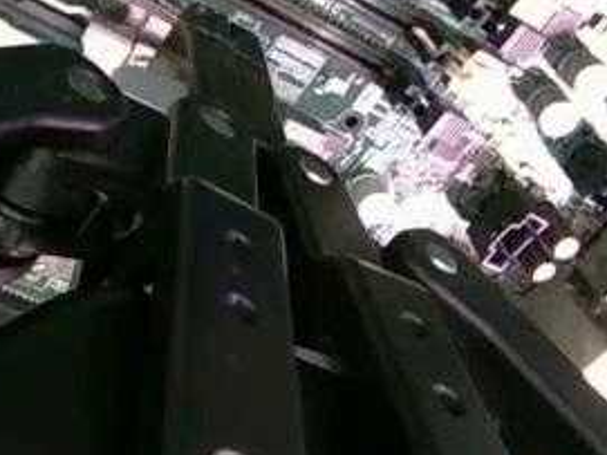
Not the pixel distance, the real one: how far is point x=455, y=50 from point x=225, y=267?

94 mm

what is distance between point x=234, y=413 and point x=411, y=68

116 mm

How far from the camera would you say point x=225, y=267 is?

89 mm

